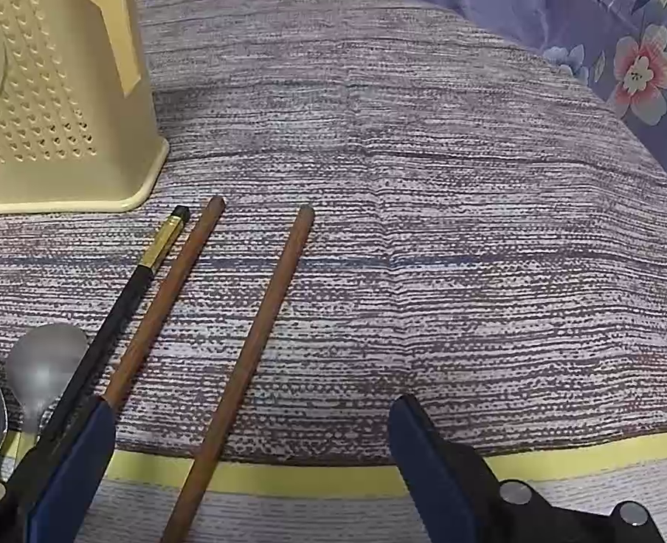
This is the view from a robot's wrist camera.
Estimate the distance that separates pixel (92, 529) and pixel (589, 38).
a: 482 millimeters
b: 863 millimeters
b

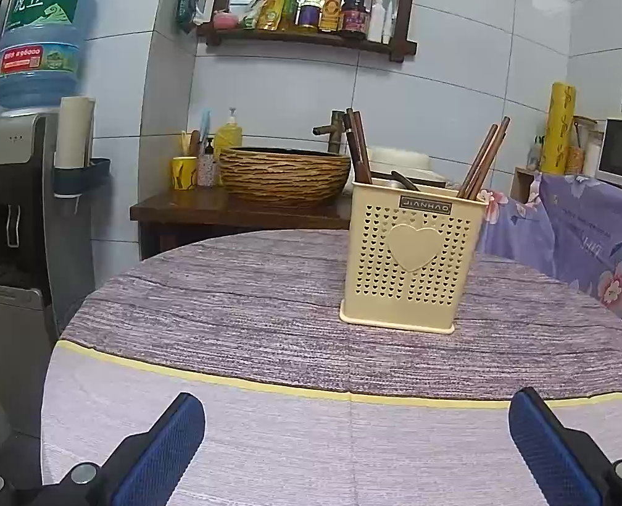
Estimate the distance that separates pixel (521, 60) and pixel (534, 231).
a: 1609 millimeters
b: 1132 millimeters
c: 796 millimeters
c

